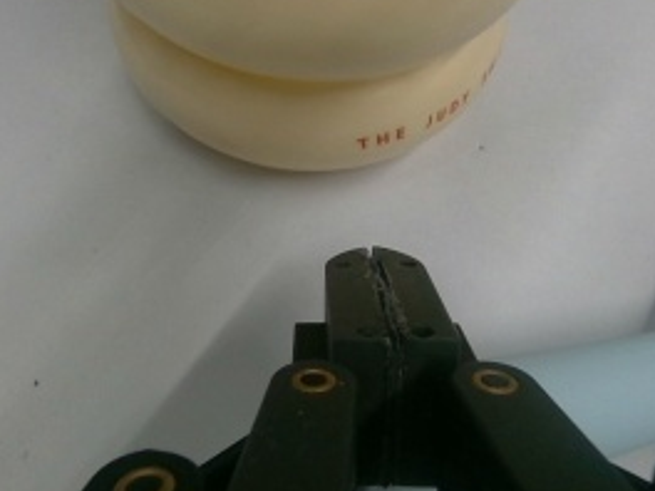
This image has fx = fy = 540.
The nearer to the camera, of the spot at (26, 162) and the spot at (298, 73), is the spot at (298, 73).
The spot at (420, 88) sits 0.117 m from the camera.
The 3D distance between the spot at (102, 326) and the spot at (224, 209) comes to 0.041 m.
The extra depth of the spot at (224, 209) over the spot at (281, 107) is 0.024 m.
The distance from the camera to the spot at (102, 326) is 0.124 m.
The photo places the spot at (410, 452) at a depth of 0.074 m.
